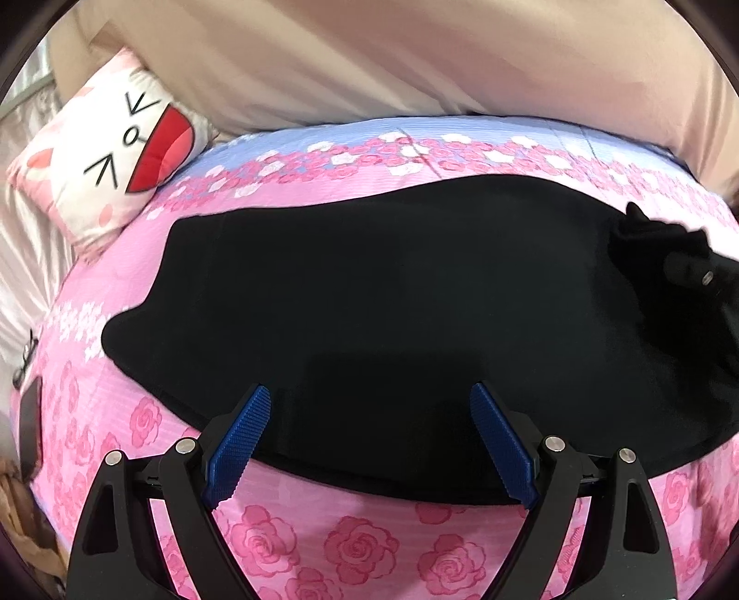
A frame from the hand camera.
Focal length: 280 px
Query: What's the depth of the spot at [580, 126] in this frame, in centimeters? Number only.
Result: 32.1
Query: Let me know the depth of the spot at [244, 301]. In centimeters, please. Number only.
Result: 17.3
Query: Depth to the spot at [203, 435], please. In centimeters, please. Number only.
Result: 7.5
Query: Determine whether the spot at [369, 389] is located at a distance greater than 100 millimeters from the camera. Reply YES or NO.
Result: YES
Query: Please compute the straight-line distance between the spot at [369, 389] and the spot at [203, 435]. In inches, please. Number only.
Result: 3.1
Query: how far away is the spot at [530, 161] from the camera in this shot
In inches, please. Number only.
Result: 11.1
